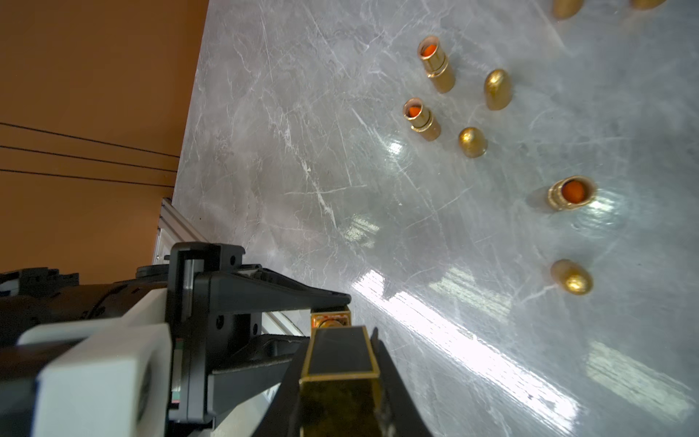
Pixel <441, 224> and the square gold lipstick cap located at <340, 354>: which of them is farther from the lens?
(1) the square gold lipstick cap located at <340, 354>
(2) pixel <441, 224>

(2)

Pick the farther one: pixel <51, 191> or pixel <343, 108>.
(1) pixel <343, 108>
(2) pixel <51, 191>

(2)

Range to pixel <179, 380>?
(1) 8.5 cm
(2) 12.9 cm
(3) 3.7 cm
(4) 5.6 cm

(2)

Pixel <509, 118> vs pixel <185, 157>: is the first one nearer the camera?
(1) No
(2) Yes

(2)

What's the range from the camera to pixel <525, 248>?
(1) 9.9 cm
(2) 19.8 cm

(2)

